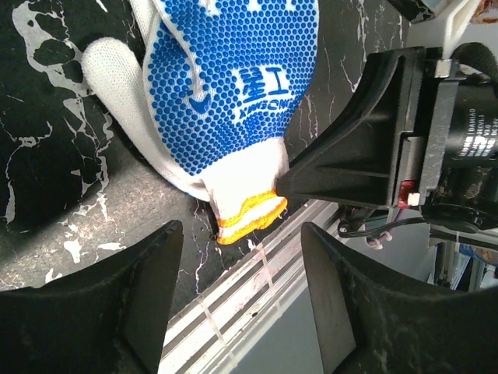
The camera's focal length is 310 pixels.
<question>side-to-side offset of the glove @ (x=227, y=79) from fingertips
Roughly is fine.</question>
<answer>left: 8 millimetres</answer>
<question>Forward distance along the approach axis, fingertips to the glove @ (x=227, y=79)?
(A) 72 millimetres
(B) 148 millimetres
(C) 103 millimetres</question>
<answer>A</answer>
